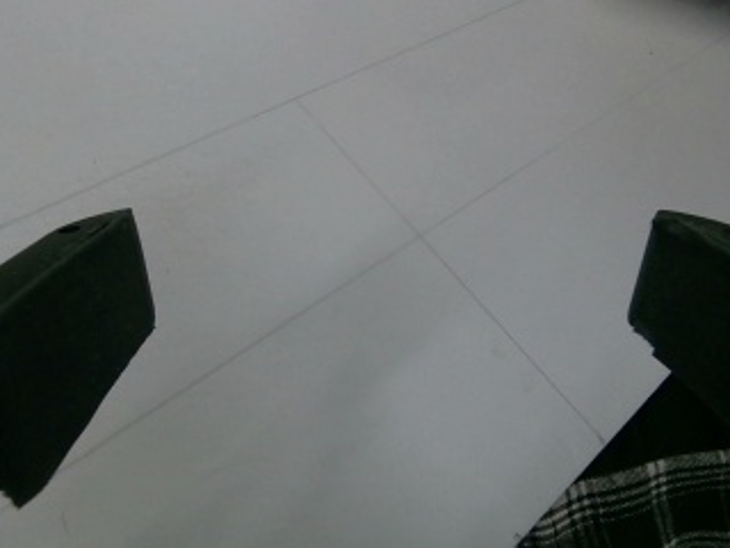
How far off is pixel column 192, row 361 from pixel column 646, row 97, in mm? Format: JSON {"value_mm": 282}
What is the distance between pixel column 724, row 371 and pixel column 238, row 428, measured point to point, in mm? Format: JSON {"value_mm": 138}
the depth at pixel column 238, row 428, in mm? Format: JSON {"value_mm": 165}
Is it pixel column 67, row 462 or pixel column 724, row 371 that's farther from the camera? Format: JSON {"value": "pixel column 67, row 462"}
